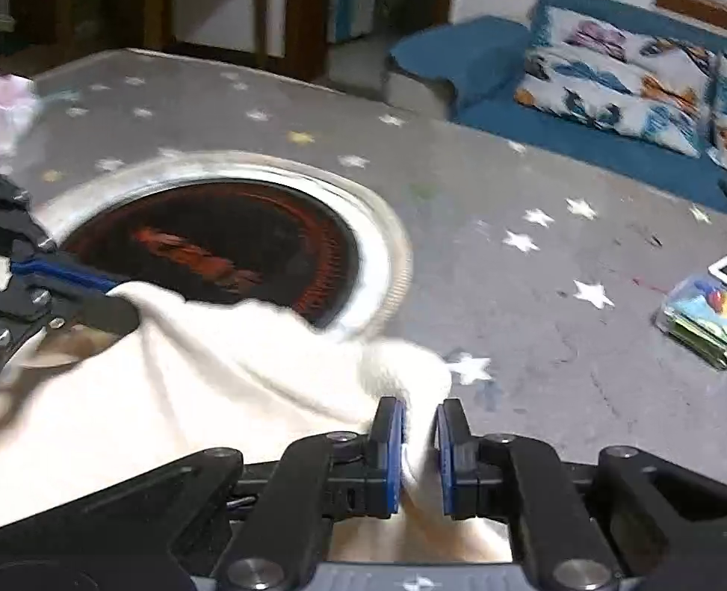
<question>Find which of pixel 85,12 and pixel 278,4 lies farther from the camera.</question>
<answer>Pixel 85,12, I'd say.</answer>
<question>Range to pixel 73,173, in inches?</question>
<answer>Depth: 18.4 in.</answer>
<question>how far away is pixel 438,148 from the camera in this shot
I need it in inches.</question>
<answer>About 20.9 in.</answer>
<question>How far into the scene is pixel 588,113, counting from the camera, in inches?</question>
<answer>About 59.0 in.</answer>
